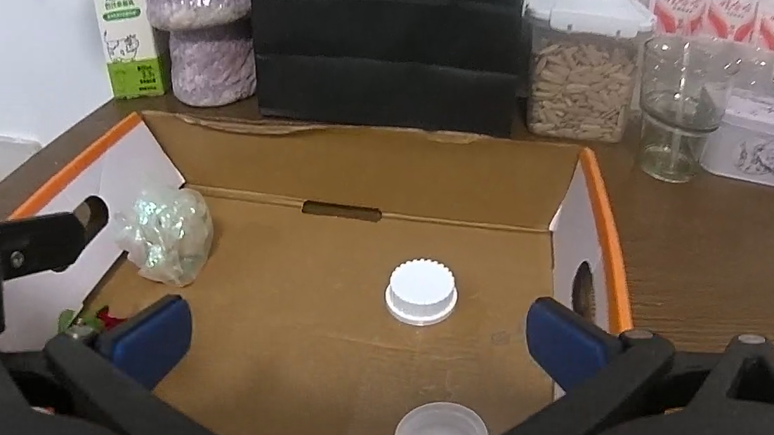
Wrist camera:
The distance between the camera and the crumpled iridescent plastic wad at (167, 236) comes out to 30.2 cm.
In the real scene, the white ribbed cap at (421, 292) and the open cardboard box at (395, 149) are separated by 10.1 cm, point to point.
Relative to the camera, the translucent cap at (441, 426) sits at a depth of 21.4 cm.
Width-wise, the white ribbed cap at (421, 292) comes in at 4.1 cm.
Out of the white ribbed cap at (421, 292) and the open cardboard box at (395, 149), closest to the camera is the white ribbed cap.
